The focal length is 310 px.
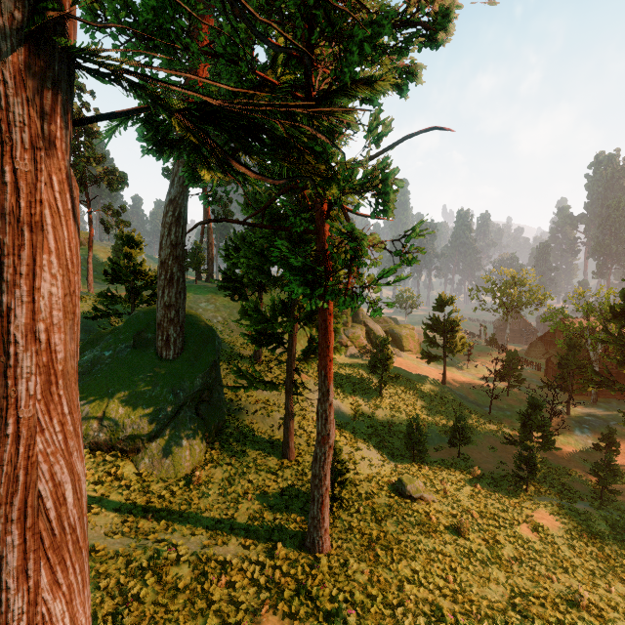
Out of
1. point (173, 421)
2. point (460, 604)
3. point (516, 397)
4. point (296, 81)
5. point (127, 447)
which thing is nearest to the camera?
point (460, 604)

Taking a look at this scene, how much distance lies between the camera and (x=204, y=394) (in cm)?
1823

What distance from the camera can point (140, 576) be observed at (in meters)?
9.54

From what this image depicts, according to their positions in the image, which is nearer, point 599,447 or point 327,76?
point 327,76

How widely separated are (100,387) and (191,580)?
33.6 feet

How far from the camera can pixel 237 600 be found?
9492 millimetres

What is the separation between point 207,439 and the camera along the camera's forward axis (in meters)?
17.5

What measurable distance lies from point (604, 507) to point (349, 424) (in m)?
18.7

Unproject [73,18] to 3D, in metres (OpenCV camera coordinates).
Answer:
(-3.20, -3.94, 4.18)

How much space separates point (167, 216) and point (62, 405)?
50.2 feet

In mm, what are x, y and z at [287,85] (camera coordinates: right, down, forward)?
(-805, -7339, 10102)

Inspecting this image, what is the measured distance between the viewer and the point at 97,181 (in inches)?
1417

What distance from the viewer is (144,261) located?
21516 millimetres

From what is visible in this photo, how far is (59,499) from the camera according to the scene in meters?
4.72

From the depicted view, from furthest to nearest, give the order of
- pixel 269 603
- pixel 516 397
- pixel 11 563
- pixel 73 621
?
pixel 516 397 → pixel 269 603 → pixel 73 621 → pixel 11 563

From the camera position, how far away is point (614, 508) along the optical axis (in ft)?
73.2

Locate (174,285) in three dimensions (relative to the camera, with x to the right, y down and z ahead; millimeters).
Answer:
(-7925, -1540, 17922)

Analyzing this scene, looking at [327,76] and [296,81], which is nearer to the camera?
[327,76]

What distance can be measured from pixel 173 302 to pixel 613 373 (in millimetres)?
51662

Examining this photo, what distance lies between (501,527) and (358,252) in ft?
60.2

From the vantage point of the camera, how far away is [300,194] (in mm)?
15227

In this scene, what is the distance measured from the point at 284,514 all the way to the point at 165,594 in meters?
6.27

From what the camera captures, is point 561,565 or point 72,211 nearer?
point 72,211
